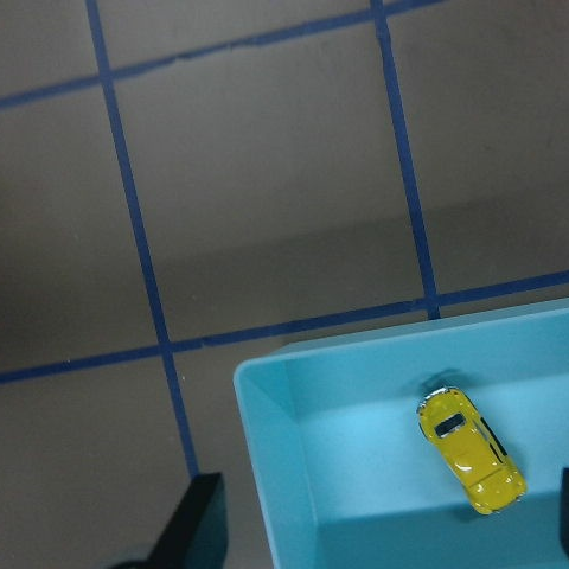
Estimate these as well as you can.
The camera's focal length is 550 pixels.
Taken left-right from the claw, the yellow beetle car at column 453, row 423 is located 6.8 centimetres to the right.
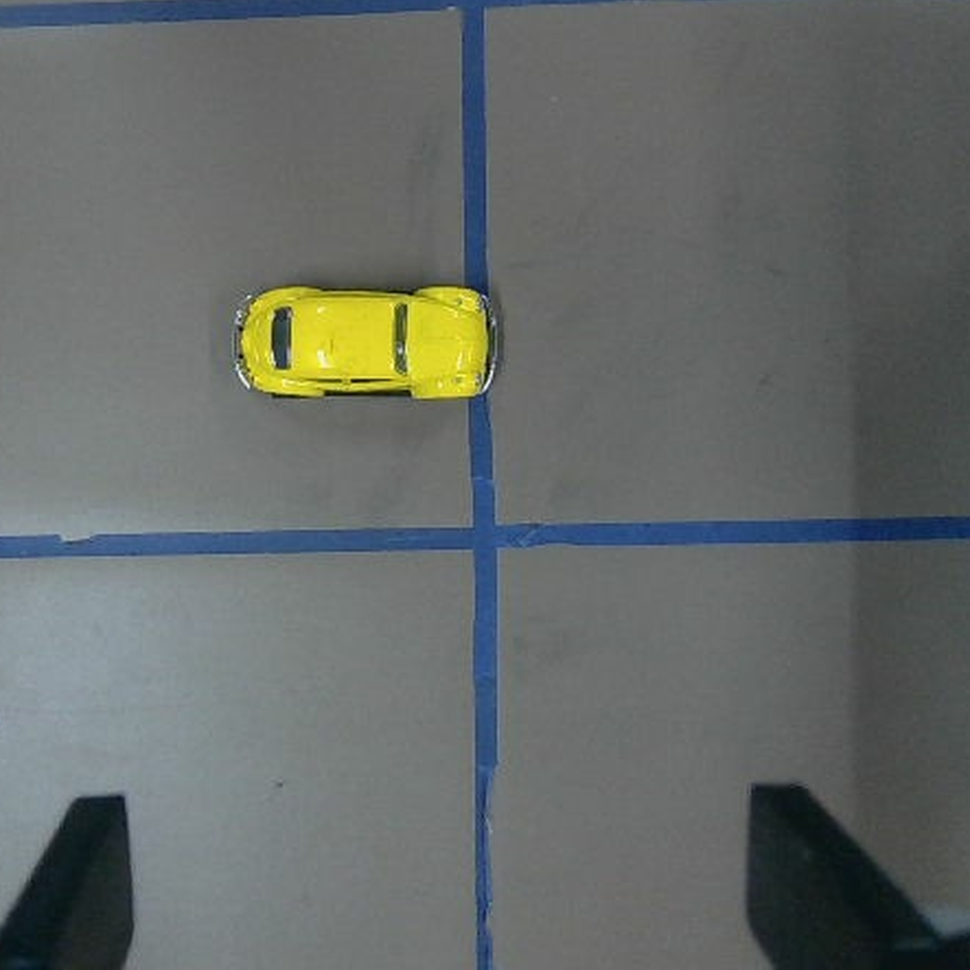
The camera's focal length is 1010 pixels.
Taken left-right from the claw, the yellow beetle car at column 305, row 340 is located 3.5 centimetres to the left.
